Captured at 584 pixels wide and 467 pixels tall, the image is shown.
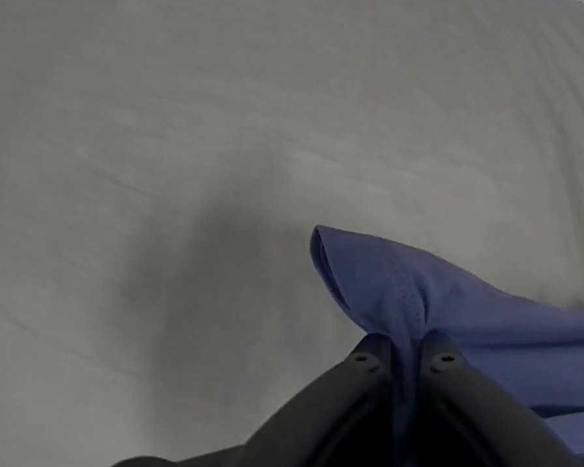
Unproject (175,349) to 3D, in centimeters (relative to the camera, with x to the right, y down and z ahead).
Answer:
(-7.5, 7.2, 22.4)

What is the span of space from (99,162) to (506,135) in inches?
15.41

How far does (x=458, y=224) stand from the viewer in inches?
11.09

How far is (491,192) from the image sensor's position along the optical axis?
0.983 ft

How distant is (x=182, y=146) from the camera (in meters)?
0.290

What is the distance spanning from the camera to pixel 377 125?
1.053 ft

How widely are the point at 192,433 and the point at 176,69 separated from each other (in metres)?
0.300

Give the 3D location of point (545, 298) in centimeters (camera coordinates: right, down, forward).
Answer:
(20.5, 6.3, 25.5)

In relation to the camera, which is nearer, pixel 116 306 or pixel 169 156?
pixel 116 306

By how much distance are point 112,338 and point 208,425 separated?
7.8 cm

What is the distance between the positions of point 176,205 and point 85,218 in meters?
0.072

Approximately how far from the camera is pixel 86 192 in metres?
0.263

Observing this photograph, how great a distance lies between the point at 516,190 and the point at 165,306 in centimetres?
31.6

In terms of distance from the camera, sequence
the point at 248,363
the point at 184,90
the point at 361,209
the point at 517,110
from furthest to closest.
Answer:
1. the point at 517,110
2. the point at 184,90
3. the point at 361,209
4. the point at 248,363

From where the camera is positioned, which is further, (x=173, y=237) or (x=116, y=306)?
(x=173, y=237)

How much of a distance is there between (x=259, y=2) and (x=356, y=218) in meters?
0.306

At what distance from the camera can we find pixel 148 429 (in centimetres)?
20.0

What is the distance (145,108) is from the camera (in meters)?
0.303

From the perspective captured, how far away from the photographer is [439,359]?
0.090 metres

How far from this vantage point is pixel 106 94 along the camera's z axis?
0.305 metres

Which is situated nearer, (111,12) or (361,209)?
(361,209)

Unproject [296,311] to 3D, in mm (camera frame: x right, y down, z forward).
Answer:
(1, 51, 241)

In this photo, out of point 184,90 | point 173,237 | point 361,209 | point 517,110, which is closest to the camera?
point 173,237
